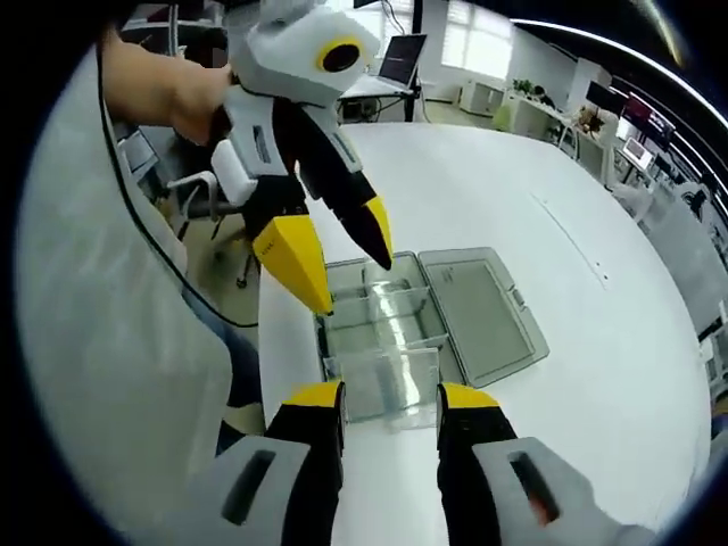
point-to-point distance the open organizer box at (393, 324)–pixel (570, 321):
0.27 metres
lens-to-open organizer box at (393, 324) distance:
0.27 metres
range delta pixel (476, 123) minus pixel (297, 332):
2.99 metres
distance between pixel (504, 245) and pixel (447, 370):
0.25 metres
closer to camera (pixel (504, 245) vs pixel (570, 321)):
Pixel (570, 321)
